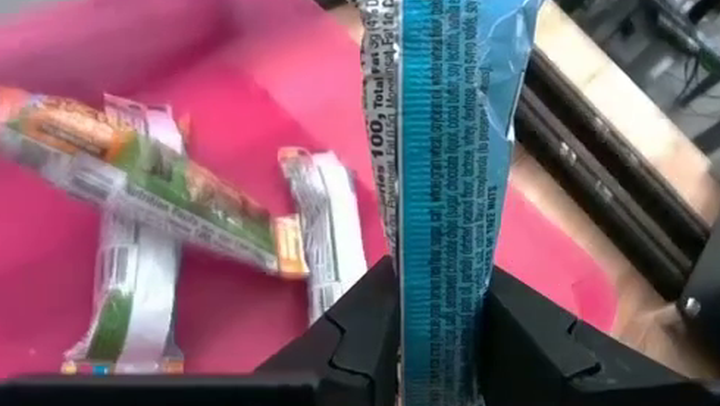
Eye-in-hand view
Q1. Of the two, the surface at (697,16) and the blue-and-white granola bar located at (443,152), which is closest to the camera?
A1. The blue-and-white granola bar located at (443,152).

Q2. Could you estimate how far the surface at (81,58) is from the camera?
A2. Roughly 22.0 centimeters.

Q3. Is the surface at (353,191) or is the surface at (234,241) the farther one from the camera?
A3. The surface at (353,191).

Q4. is the surface at (31,253) behind the surface at (494,375) depth-wise
(Y/N)
A4. Y.

Q5. What's the depth to the surface at (616,277)?
A5. Roughly 32.0 centimeters.

Q6. Estimate the true distance between the surface at (697,16) and the blue-and-white granola bar located at (443,152).
A6. Roughly 290.6 centimeters.

